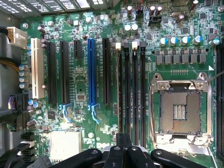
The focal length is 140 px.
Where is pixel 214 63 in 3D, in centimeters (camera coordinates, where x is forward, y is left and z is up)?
(17.3, -13.1, 2.9)

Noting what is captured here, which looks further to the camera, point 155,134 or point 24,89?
point 24,89

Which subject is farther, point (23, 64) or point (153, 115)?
point (23, 64)

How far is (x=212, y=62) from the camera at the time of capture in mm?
173

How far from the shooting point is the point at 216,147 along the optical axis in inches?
6.89

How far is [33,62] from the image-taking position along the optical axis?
0.194 metres

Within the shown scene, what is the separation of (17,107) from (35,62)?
68 millimetres

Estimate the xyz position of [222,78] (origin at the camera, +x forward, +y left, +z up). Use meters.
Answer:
(0.168, -0.136, 0.008)

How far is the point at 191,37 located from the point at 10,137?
293 mm

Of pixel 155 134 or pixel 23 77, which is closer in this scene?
pixel 155 134

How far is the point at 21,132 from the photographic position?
0.213 m

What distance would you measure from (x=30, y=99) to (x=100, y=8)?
0.550 feet

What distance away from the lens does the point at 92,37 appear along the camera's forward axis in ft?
0.644

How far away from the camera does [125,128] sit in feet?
0.624

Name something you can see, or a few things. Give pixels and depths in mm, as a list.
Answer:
- ram [119, 94]: 190 mm
- empty CPU socket [180, 112]: 180 mm

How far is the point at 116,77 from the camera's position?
0.631ft

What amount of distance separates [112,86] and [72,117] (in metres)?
0.076

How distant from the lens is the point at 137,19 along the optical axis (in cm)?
18.6
